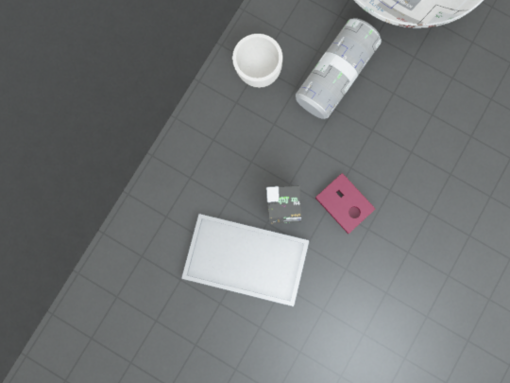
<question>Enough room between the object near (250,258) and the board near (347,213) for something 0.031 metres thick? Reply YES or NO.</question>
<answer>YES</answer>
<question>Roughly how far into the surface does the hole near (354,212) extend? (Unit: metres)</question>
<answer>0.012 metres</answer>
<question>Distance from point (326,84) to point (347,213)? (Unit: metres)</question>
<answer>0.169 metres</answer>
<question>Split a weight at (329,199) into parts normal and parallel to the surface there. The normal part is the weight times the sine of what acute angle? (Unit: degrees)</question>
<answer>90 degrees</answer>
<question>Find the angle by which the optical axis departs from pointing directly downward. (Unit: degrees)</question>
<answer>8 degrees</answer>
